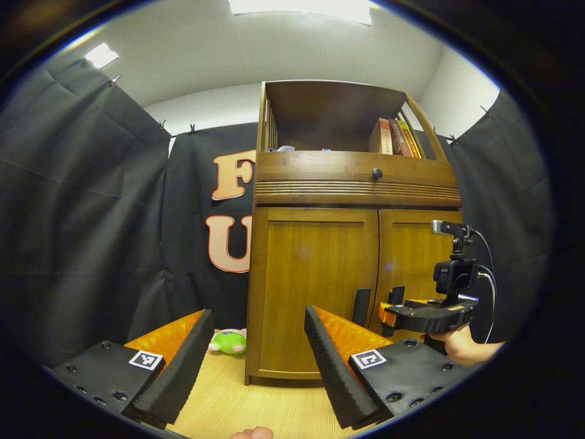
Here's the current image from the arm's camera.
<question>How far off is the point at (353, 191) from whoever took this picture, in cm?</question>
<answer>42.2</answer>
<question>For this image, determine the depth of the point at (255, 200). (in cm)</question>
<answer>42.6</answer>
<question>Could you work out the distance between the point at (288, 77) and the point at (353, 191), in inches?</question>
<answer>79.6</answer>
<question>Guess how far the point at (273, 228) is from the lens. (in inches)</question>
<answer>16.2</answer>
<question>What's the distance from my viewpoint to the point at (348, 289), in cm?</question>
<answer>38.4</answer>
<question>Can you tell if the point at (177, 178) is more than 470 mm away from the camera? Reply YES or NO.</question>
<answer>YES.</answer>
